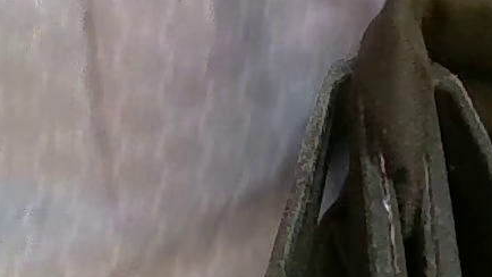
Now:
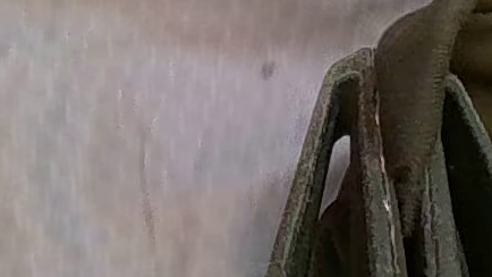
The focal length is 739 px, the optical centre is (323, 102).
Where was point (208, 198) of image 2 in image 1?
out of view
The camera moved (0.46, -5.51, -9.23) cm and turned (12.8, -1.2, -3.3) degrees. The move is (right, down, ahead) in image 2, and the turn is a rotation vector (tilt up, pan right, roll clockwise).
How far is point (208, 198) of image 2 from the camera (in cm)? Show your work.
Same point in image 1: out of view, so can't triangulate
Estimated depth ≈ 20.7 cm
